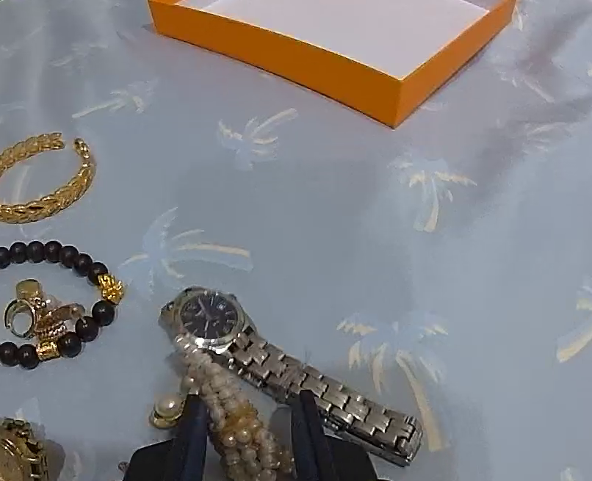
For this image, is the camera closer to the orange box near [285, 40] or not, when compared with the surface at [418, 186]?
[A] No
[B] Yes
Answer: [A]
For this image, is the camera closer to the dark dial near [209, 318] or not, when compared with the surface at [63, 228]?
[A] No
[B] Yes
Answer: [B]
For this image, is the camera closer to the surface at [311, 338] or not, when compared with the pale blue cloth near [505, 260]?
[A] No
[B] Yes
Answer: [B]
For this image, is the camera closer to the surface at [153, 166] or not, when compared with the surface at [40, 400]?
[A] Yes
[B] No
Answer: [B]
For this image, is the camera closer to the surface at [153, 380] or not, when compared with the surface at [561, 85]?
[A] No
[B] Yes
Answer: [B]
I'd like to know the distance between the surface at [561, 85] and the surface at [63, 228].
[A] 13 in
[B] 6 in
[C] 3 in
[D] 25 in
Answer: [A]
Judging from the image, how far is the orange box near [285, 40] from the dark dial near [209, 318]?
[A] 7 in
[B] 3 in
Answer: [A]
